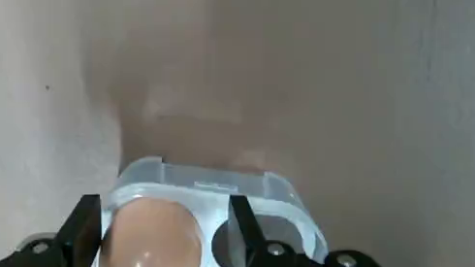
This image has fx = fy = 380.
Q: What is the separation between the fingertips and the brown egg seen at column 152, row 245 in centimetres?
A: 2.2 centimetres
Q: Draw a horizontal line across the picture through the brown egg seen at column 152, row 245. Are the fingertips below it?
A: no
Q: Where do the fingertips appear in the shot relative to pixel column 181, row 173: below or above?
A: below
